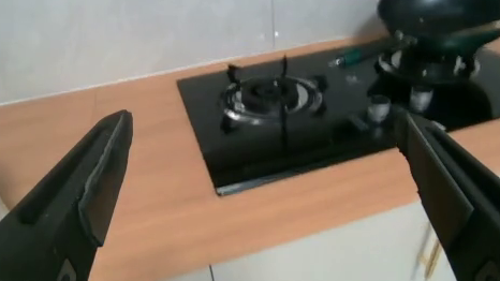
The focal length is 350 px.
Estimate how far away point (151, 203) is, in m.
0.515
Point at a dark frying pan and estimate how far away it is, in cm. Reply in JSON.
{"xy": [450, 2], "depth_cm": 75.8}
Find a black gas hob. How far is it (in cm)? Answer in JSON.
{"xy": [288, 114], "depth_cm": 68.4}
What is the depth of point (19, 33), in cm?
79.8
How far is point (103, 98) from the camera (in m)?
0.800
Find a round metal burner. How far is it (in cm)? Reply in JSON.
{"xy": [256, 97], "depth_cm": 73.1}
